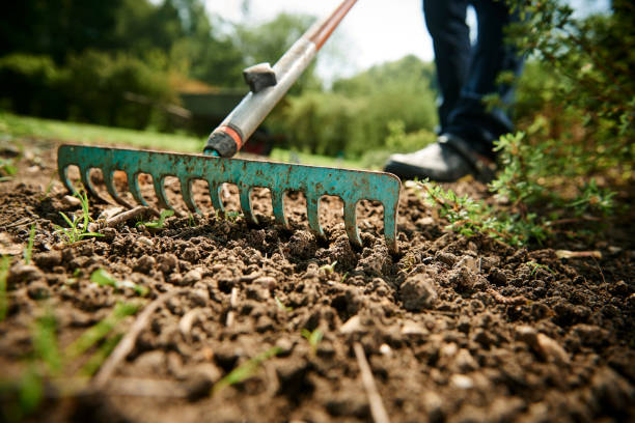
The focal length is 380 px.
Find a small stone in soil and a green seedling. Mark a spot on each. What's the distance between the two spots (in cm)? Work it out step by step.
Small stone in soil: pixel (418, 292), depth ≈ 34.3 cm
Green seedling: pixel (100, 330), depth ≈ 25.1 cm
Difference in the image plane ≈ 23.4 cm
Depth difference = 34.3 − 25.1 = 9.2 cm
Total distance = √(difference in the image plane² + depth difference²) = √(23.4² + 9.2²) = 25.1 cm
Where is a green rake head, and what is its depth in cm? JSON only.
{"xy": [238, 176], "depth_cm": 44.2}
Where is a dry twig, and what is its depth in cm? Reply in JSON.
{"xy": [130, 340], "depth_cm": 25.3}
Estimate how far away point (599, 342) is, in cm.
30.3
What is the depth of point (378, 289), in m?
0.347
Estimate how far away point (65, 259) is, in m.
0.350
